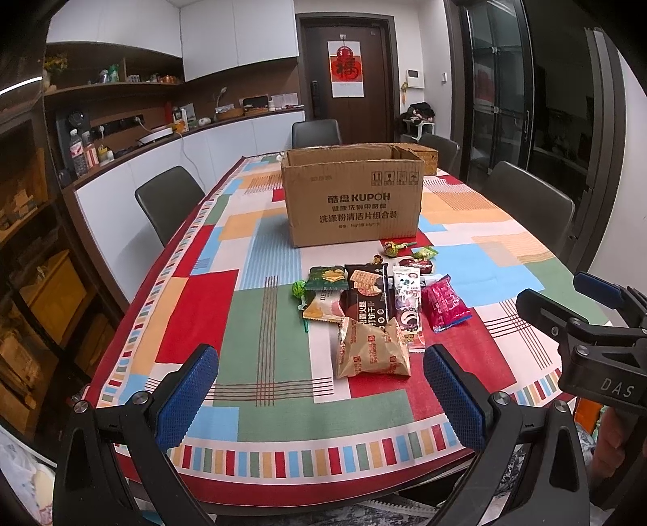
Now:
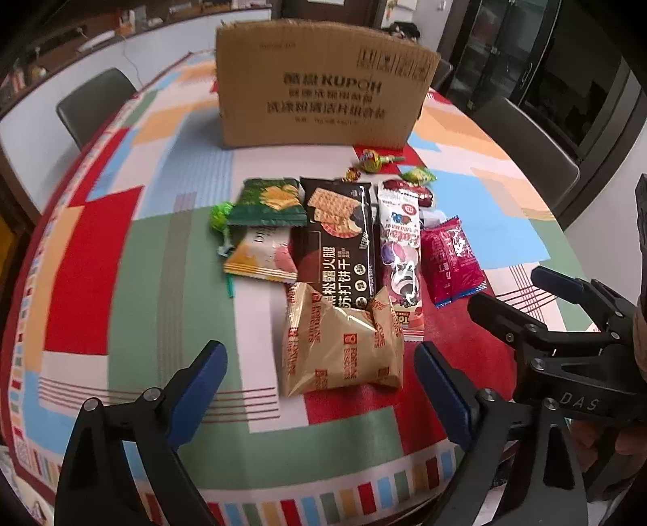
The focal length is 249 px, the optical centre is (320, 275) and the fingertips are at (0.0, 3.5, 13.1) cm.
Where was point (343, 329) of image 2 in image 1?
[368, 334]
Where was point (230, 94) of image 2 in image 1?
[295, 212]
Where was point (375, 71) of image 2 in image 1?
[383, 186]
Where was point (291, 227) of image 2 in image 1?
[340, 291]
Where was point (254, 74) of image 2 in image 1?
[309, 198]
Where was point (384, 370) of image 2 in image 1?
[393, 358]
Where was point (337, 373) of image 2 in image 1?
[366, 360]
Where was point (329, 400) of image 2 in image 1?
[363, 382]
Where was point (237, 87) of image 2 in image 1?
[299, 207]
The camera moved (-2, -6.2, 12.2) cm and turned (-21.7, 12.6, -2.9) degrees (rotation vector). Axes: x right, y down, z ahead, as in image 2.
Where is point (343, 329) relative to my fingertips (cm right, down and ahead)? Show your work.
Match in image 1: (368, 334)
Lens distortion: small
Corrected for the turn = (368, 334) rotated by (21.7, -12.6, 2.9) degrees = (311, 239)
Disparity in y = 239 − 329 = -90 px
Pixels from centre = 239 − 275 = -36 px
Depth = (focal length × move down − pixels from centre × move ahead) ÷ disparity = (249 × (-6.2) − (-36) × 12.2) ÷ (-90) = (-1543.8 − (-439.2)) ÷ (-90) = -1104.6 ÷ (-90) = 12.3 cm
Right of the camera = (x − centre x) × depth ÷ focal length = (343 − 320) × 12.3 ÷ 249 = 1.1 cm
Down from the camera = (y − centre y) × depth ÷ focal length = (329 − 275) × 12.3 ÷ 249 = 2.7 cm
Offset = (right, down, depth) − fingertips = (1.1, 2.7, 12.3) − (0.0, 3.5, 13.1) = (1.1, -0.8, -0.8) cm
Between the fingers? yes
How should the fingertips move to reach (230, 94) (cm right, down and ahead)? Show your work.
Match in image 1: (295, 212)
Lens distortion: too large to triangulate
Depth ≈ 19.0 cm
Right of the camera ≈ -9.0 cm
Down from the camera ≈ -18.2 cm
Offset = (right, down, depth) − fingertips = (-9.0, -18.2, 19.0) − (0.0, 3.5, 13.1) = (-9.0, -21.7, 5.9) cm
Between the fingers? no
